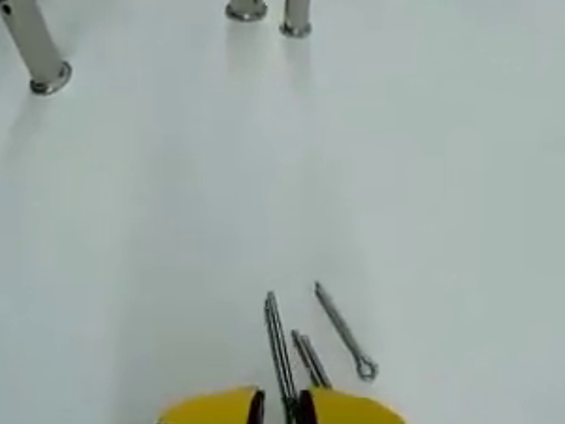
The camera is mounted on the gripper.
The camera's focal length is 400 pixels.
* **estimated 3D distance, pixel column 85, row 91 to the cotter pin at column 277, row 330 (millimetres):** 156
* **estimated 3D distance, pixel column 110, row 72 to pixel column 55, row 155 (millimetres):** 59
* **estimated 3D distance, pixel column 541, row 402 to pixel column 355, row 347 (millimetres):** 84
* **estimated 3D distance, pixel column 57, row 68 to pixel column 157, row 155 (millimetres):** 86
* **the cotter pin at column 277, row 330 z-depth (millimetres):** 132
